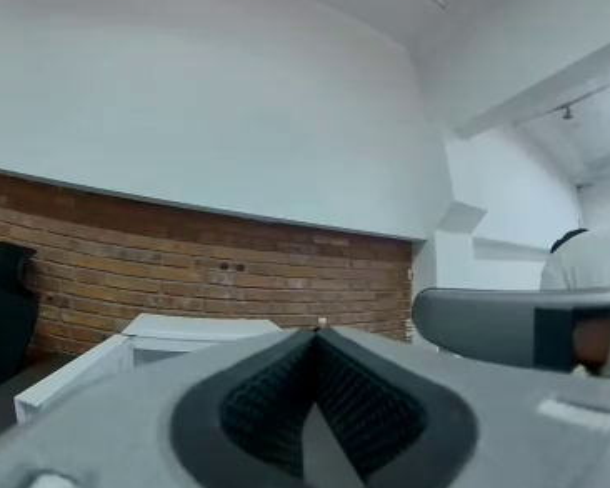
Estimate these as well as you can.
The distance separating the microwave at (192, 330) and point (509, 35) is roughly 2074 millimetres.
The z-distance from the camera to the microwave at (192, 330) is 642 millimetres.
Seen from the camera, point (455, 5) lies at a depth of 1159 millimetres.
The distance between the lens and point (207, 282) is 1054 millimetres.
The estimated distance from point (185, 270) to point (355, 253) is 859 millimetres.
